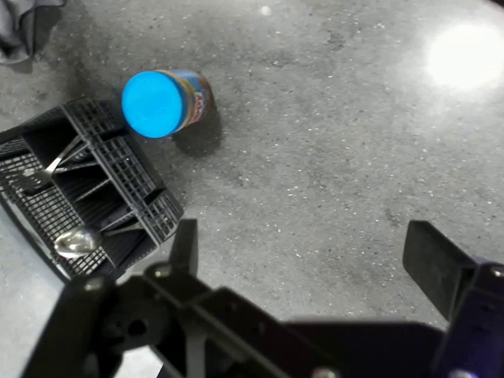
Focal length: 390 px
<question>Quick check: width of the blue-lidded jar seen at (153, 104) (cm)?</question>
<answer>7.0 cm</answer>
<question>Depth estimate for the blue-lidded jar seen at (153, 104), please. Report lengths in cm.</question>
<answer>42.1 cm</answer>
